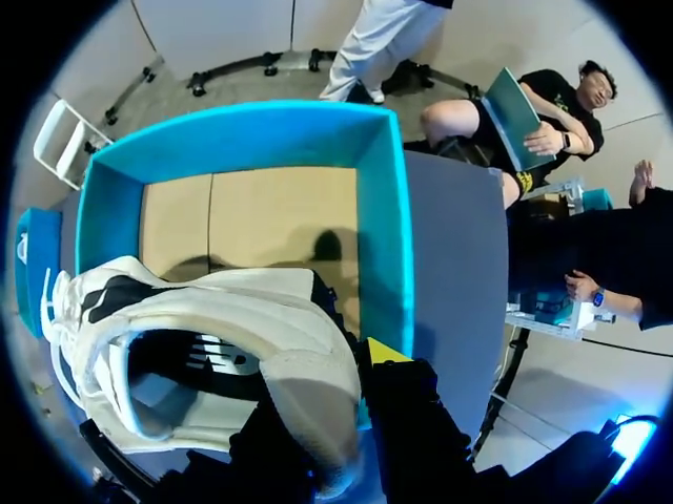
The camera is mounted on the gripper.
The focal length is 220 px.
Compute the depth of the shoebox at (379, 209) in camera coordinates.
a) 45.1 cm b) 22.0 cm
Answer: b
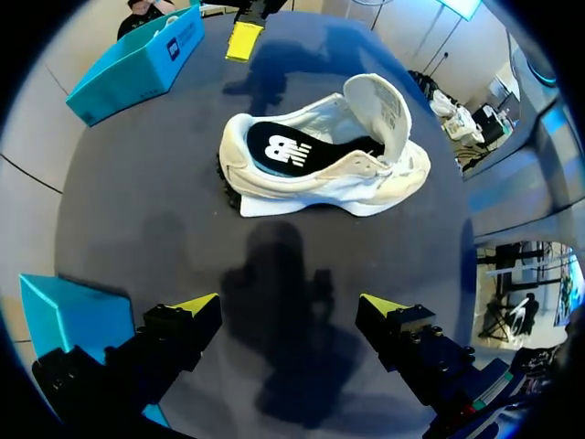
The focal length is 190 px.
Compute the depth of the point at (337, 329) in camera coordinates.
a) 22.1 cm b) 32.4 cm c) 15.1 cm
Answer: a
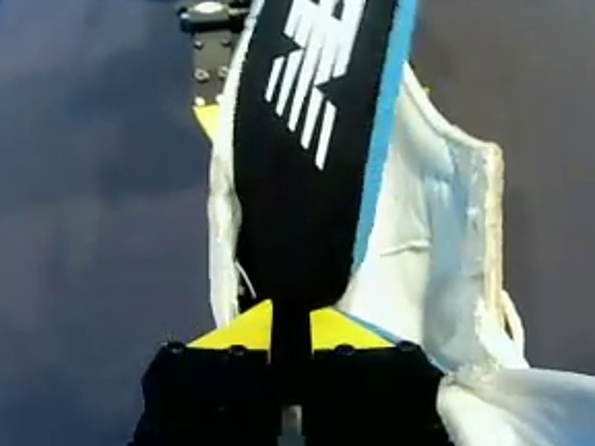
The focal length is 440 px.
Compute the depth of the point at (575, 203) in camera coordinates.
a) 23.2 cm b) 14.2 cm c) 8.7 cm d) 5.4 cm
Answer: a
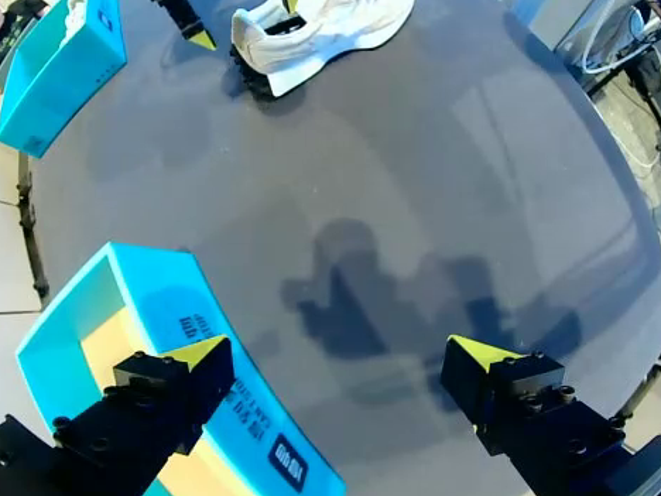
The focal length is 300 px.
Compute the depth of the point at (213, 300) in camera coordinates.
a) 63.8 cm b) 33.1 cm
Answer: b
